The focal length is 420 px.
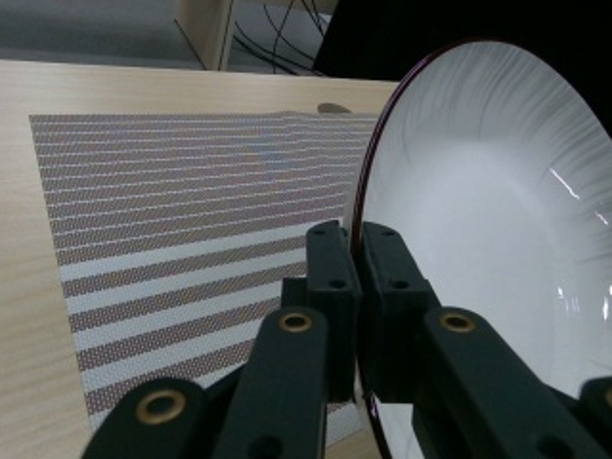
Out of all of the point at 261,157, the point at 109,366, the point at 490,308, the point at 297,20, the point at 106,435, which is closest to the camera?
the point at 106,435

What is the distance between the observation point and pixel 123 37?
171.9 cm

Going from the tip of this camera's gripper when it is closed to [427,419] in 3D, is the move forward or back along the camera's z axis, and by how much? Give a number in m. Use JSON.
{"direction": "back", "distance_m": 0.044}

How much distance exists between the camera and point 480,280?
170 millimetres

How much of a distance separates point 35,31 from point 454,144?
187.0 centimetres

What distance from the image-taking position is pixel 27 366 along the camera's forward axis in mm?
200

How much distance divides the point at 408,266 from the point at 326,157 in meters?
0.33

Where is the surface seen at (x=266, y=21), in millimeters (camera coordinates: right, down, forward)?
(-199, -1061, 2111)

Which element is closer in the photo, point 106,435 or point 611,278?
point 106,435

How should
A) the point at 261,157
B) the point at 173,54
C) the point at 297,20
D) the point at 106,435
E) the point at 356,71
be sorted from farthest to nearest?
the point at 297,20 > the point at 173,54 > the point at 356,71 > the point at 261,157 > the point at 106,435

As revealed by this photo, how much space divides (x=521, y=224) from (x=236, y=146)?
0.842ft

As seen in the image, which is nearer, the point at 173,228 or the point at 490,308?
the point at 490,308

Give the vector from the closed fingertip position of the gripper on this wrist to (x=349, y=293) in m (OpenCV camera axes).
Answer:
(-0.005, 0.005, -0.037)

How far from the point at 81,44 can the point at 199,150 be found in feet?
5.19

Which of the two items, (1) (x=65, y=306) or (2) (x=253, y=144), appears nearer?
(1) (x=65, y=306)

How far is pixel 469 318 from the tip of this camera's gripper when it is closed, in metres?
0.05

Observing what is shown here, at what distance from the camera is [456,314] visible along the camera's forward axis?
70 millimetres

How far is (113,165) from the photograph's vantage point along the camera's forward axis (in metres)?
0.31

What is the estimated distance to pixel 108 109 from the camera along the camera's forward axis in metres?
0.35

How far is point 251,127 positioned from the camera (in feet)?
1.31

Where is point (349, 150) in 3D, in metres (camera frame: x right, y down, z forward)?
(0.045, -0.082, 0.425)

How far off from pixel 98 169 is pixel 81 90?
0.342 ft

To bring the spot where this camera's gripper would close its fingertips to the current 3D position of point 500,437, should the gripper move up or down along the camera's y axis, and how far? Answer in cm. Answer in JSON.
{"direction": "down", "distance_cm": 1.7}

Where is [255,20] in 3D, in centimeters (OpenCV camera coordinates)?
(-25.4, -105.7, 208.4)

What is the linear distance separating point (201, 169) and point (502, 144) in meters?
0.23

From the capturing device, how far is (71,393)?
0.20 metres

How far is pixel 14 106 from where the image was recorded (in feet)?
1.05
